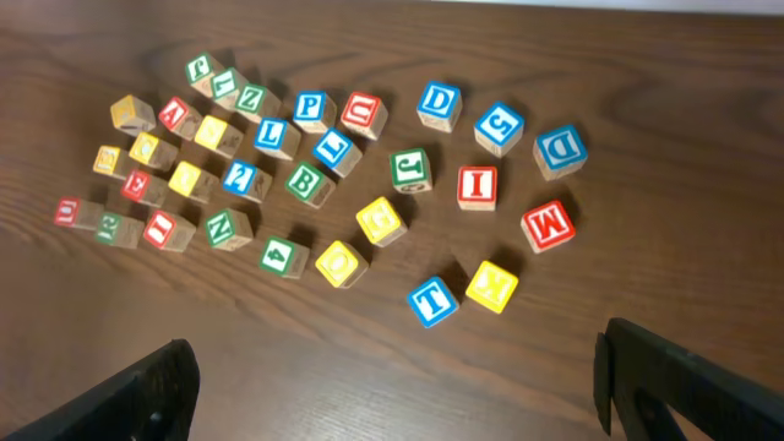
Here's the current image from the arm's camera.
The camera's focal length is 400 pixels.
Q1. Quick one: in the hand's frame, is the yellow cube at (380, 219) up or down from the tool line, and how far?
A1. down by 7.0cm

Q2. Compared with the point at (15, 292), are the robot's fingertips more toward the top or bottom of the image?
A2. bottom

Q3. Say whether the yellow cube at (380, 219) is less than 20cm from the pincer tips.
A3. no

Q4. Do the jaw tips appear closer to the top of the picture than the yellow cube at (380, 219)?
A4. no

